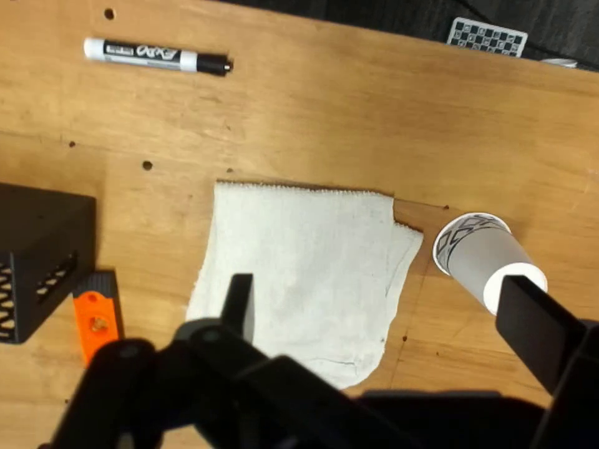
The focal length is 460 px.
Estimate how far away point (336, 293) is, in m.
0.478
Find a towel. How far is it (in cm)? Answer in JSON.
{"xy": [306, 274], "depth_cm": 47.1}
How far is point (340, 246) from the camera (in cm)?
45.2
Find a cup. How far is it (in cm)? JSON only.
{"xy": [479, 262], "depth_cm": 38.8}
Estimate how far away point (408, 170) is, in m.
0.435
